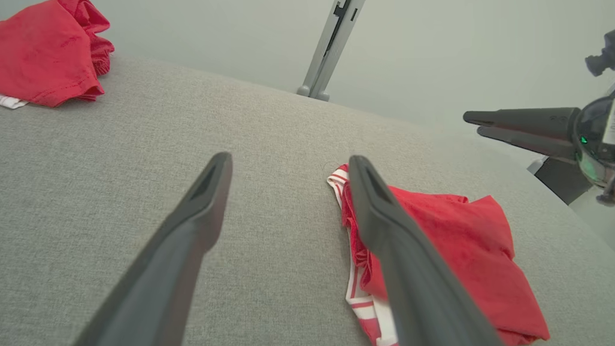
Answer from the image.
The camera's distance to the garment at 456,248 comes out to 327 mm.
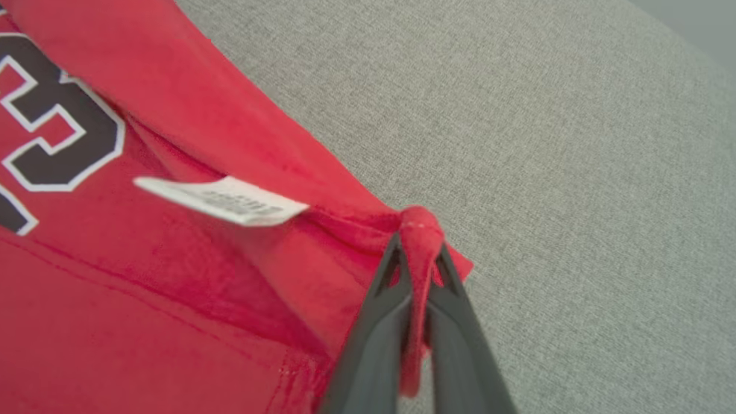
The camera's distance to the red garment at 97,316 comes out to 134 mm.
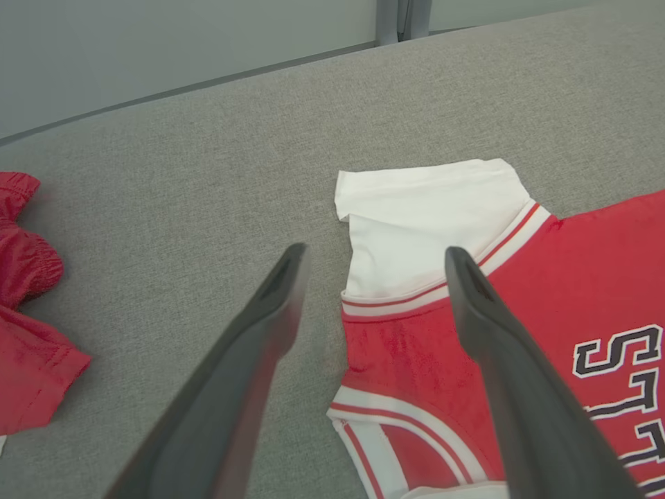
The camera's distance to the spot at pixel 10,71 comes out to 551 mm.
